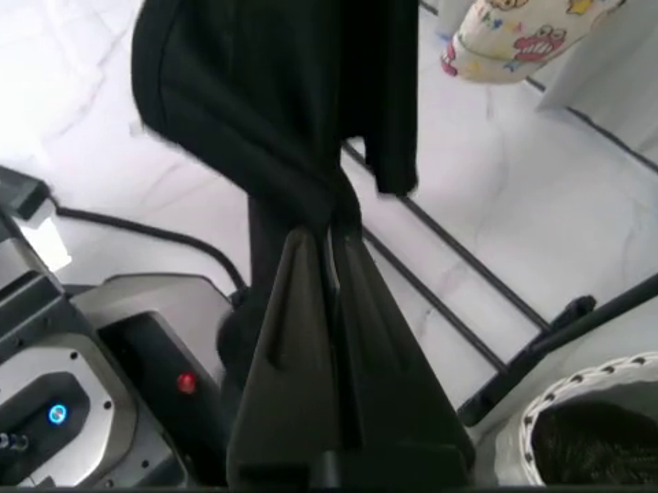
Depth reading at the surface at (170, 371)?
59.9 cm
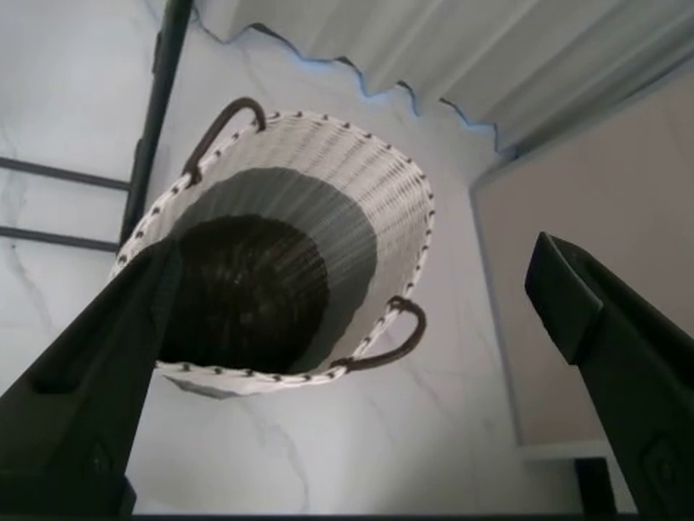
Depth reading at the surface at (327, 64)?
133.9 cm
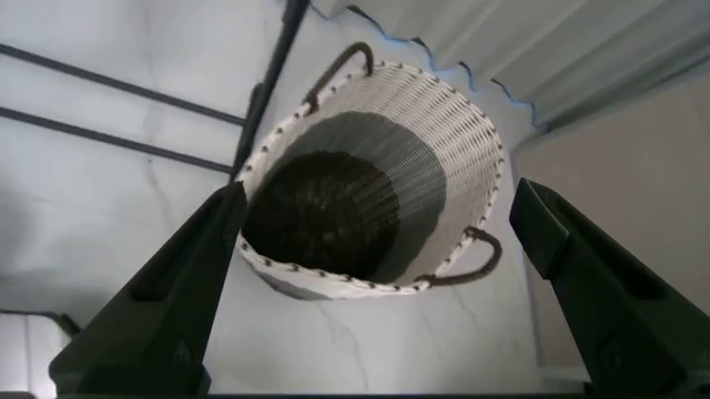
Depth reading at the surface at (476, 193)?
65.6 cm
